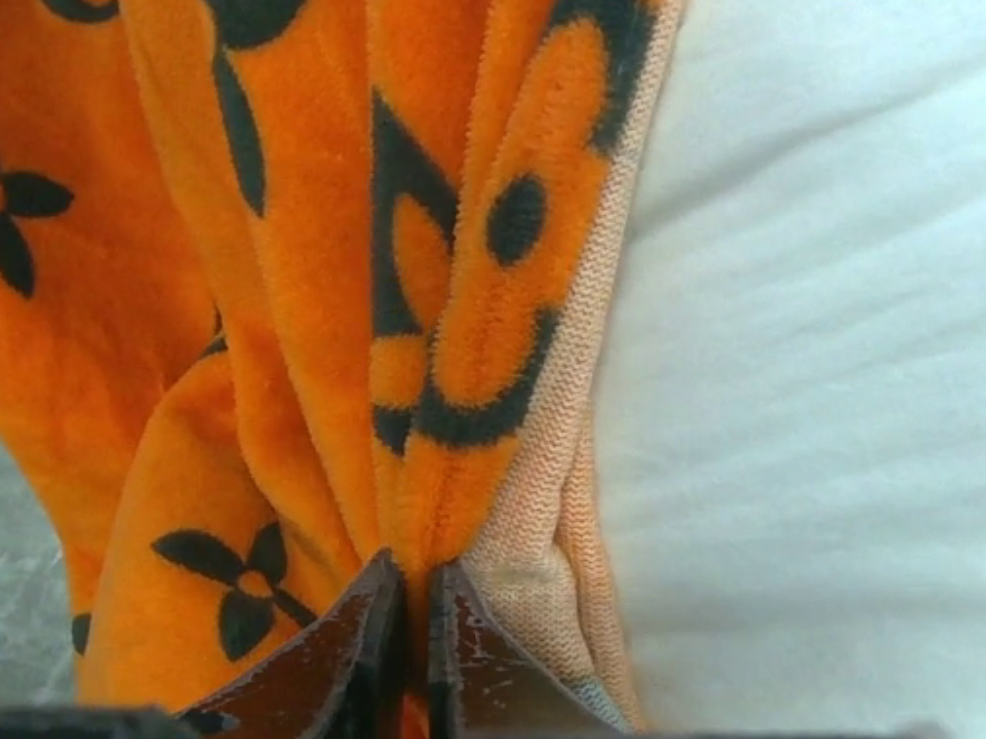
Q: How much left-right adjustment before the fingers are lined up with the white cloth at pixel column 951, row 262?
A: Something like 7.3 centimetres to the right.
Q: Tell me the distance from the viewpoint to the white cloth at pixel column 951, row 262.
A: The depth is 11.2 centimetres.
